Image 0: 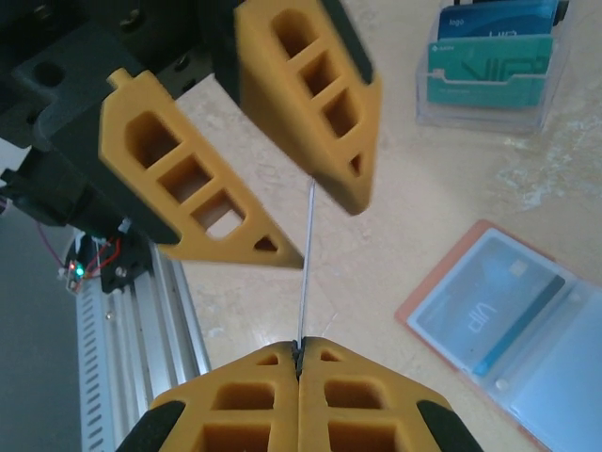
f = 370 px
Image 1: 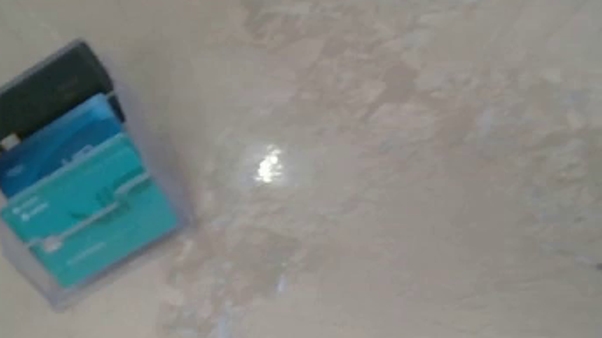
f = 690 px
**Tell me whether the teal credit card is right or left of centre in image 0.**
Right.

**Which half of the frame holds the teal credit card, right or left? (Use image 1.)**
Left.

